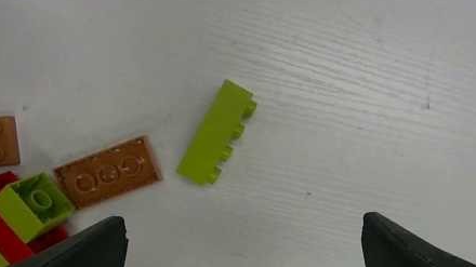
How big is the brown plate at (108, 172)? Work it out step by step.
Actual size ≈ 6.4 cm
Opposite edges: (63, 190), (153, 157)
Size in pixels = √((153 − 63)² + (190 − 157)²) = 96 px
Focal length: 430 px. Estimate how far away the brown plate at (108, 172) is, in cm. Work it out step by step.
Distance = focal length × actual size ÷ size in pixels = 430 × 6.4 ÷ 96 = 28.7 cm
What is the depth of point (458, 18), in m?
0.283
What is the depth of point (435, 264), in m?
0.095
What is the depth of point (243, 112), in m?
0.256
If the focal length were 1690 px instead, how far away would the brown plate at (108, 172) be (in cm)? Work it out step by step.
Distance = focal length × actual size ÷ size in pixels = 1690 × 6.4 ÷ 96 = 112.7 cm
